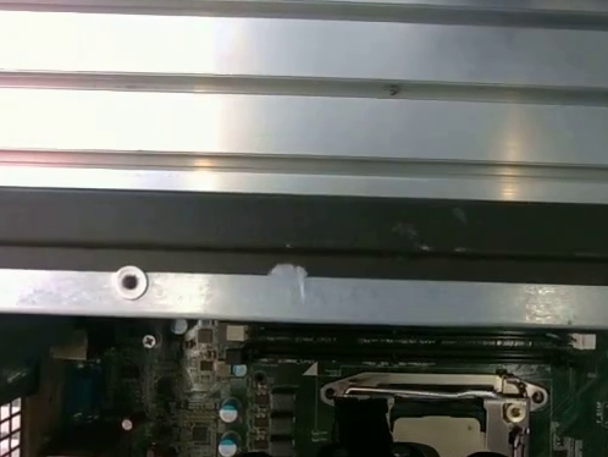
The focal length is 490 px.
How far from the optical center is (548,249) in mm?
68

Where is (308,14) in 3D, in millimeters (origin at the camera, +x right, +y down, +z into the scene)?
(2, -110, 250)

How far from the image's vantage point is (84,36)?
25.1 centimetres

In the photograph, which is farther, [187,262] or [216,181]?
[216,181]

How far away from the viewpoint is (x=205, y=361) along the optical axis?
0.719 feet

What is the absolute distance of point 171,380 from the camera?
8.65 inches

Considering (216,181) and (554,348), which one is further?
(216,181)

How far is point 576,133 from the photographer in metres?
0.24

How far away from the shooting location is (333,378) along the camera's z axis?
217 mm

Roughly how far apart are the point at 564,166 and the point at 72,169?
0.25 m

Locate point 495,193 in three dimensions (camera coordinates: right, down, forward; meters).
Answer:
(0.097, -0.018, 0.241)

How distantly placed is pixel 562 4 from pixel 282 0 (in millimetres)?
145

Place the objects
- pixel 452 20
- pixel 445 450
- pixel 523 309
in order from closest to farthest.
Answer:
pixel 523 309 < pixel 445 450 < pixel 452 20

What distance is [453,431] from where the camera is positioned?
206 millimetres

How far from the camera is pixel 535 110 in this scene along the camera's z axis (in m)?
0.24

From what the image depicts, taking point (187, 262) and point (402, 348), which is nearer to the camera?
point (187, 262)

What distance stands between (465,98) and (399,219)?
0.20 m

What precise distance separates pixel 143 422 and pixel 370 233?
0.627 feet

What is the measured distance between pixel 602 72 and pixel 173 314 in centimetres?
26.0

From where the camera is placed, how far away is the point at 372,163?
0.25m

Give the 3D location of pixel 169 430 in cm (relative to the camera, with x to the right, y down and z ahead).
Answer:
(-6.0, 9.1, 21.9)

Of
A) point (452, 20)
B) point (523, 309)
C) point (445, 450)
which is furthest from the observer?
point (452, 20)

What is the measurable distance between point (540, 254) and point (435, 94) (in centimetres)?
19.8
